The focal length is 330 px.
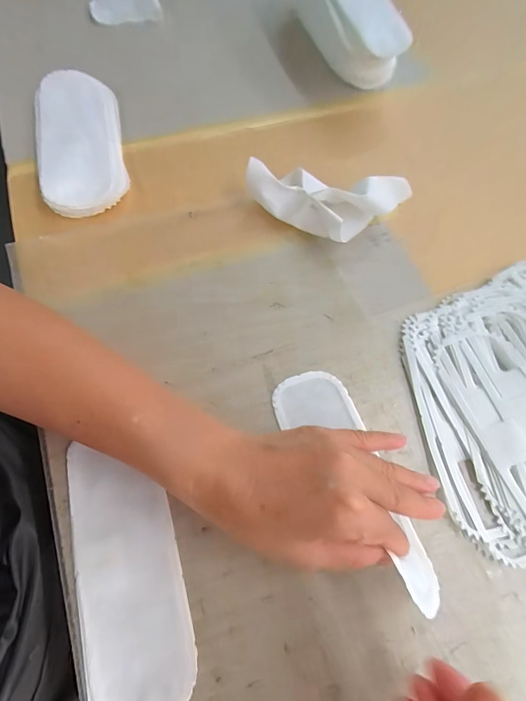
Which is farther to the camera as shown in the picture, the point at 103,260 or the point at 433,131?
the point at 433,131

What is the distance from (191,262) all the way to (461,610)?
1.181ft

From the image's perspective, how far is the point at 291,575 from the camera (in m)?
0.242

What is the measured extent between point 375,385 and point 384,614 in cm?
16.9

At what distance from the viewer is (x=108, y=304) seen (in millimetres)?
301

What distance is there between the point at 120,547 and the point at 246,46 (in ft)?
2.059

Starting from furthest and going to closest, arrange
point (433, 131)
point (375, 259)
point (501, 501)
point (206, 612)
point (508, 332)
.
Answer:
point (433, 131)
point (375, 259)
point (508, 332)
point (501, 501)
point (206, 612)

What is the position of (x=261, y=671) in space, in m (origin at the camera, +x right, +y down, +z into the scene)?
(-0.001, 0.214, 0.222)

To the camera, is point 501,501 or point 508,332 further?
point 508,332

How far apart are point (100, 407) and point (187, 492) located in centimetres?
7.2

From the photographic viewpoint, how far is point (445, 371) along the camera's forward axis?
29.6cm

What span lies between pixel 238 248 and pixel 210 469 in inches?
8.71

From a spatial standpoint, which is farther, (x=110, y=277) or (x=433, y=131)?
(x=433, y=131)

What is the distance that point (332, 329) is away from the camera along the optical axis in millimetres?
313

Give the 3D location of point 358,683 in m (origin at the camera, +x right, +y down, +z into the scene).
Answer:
(0.064, 0.224, 0.224)

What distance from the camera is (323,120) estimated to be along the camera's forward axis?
40.2 cm

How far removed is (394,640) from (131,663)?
0.178m

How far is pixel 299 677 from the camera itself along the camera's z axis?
22.2 cm

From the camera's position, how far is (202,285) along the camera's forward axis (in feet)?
1.046

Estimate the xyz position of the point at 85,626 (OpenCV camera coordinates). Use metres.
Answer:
(-0.119, 0.185, 0.223)

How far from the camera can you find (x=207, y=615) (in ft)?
0.763

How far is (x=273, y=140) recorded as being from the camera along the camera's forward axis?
1.320 ft

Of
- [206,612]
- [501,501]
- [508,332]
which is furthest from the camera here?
[508,332]
